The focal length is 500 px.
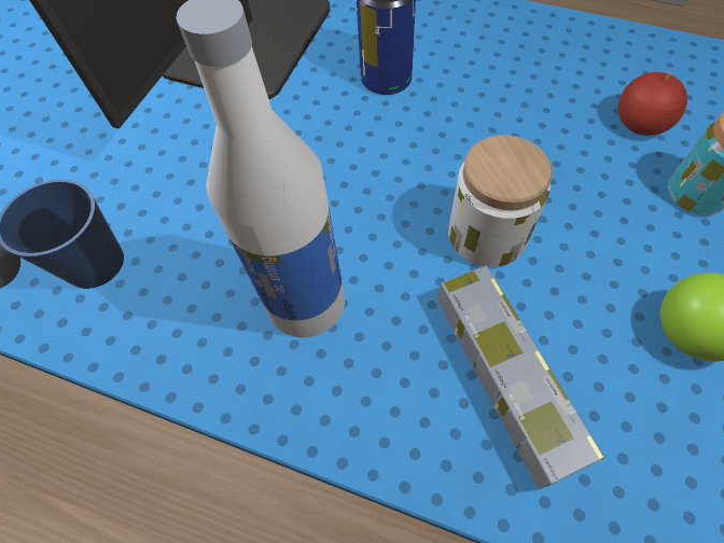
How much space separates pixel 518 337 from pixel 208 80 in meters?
0.312

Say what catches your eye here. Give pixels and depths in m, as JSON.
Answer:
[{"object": "cup", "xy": [53, 225], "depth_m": 0.501}, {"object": "box", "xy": [517, 378], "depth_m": 0.405}, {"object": "jar", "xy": [499, 199], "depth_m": 0.408}]

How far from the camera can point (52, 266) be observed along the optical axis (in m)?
0.456

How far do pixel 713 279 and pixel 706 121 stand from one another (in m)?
0.286

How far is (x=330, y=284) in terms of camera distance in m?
0.417

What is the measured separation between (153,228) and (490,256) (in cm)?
35.5

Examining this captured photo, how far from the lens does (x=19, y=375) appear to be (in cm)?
119.3

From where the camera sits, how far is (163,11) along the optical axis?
0.521m

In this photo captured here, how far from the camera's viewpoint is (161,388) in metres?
0.457

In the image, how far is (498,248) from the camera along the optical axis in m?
0.463

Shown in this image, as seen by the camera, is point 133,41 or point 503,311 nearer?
point 503,311

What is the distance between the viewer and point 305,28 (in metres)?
0.685

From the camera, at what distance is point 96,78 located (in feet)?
1.532

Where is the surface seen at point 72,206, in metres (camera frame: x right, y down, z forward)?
(-0.279, -0.063, 0.496)

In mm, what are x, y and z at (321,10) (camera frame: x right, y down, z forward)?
(-56, -368, 704)

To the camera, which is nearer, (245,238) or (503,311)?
(245,238)

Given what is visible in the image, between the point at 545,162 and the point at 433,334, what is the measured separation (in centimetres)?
18.5
